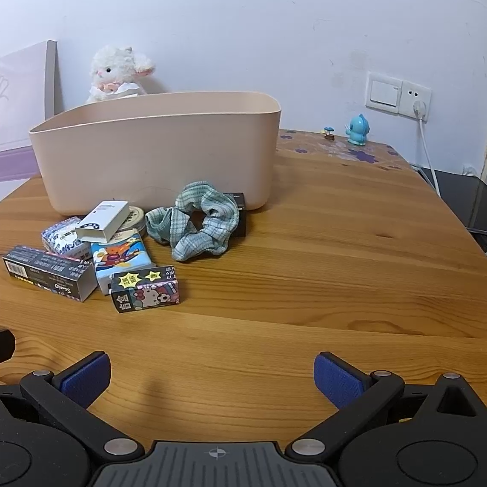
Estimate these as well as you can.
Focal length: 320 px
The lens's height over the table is 17.5 centimetres.
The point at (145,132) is 10.4 centimetres above the table.
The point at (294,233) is 0.0 centimetres above the table.
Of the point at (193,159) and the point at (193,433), the point at (193,159) is higher.
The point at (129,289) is 2.2 centimetres above the table.
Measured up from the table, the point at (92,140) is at 10.2 centimetres.
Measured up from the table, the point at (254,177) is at 4.8 centimetres.
